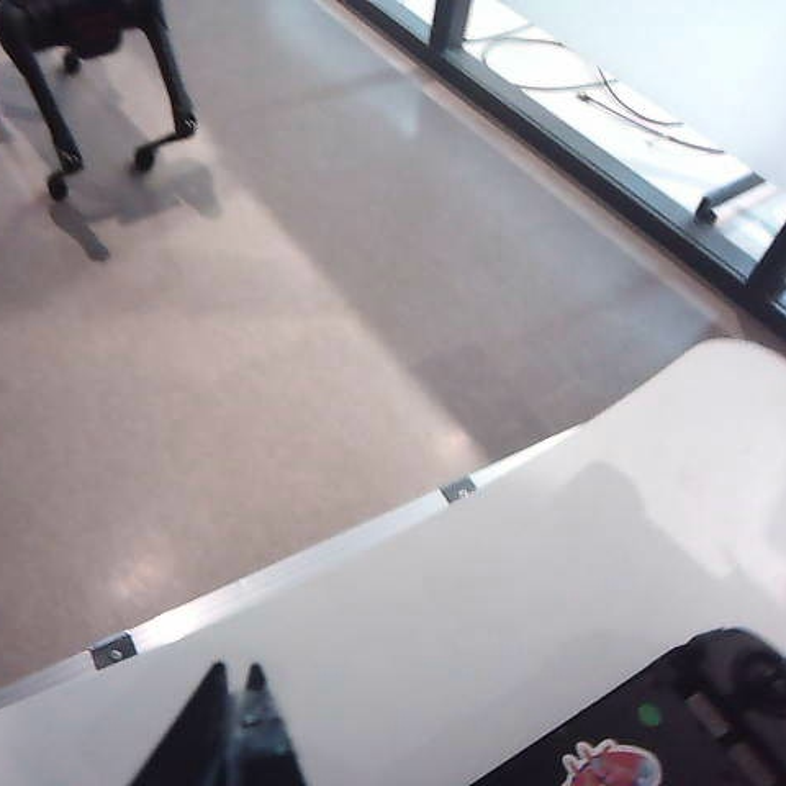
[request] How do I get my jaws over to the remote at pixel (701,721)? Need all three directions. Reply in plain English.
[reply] In the end effector's own frame, reaching the remote at pixel (701,721) takes a move of 192 millimeters right, 223 millimeters down and 168 millimeters forward.
